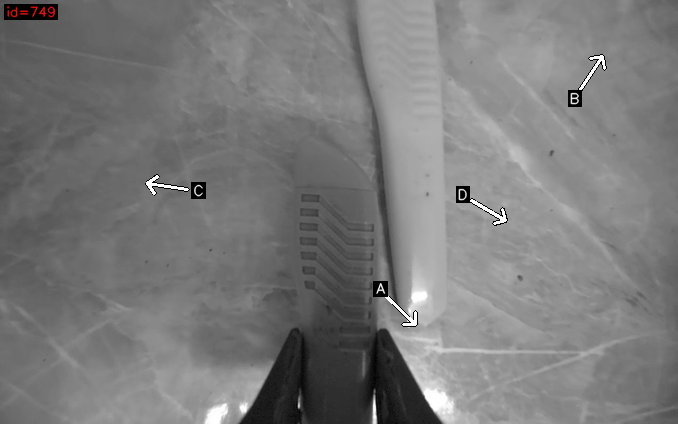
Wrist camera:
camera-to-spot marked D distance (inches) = 4.7
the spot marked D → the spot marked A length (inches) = 2.6
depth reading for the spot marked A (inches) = 4.5
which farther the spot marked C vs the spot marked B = spot marked B
